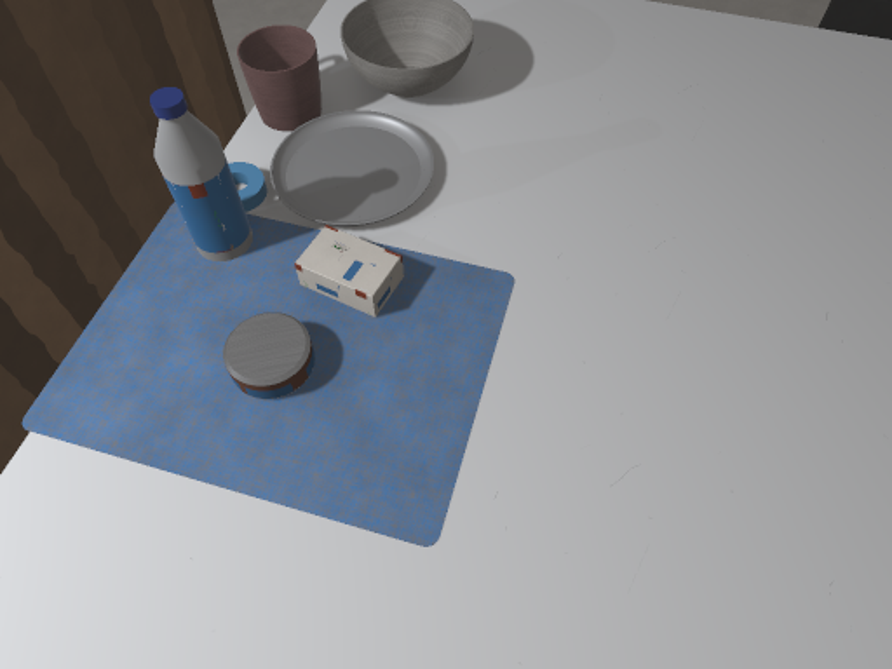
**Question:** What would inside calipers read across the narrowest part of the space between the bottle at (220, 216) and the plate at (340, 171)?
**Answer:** 1.8 inches

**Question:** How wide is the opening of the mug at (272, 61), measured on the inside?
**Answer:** 3.6 inches

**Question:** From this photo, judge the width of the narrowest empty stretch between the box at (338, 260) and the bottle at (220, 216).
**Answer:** 3.2 inches

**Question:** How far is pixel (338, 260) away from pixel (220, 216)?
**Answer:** 5.2 inches

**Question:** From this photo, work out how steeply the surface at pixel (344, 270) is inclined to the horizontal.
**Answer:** 0 degrees

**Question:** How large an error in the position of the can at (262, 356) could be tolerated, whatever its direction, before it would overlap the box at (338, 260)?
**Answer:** 2.1 inches

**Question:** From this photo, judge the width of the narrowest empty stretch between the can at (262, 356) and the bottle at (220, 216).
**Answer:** 4.3 inches

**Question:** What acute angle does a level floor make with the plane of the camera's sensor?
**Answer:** 33 degrees

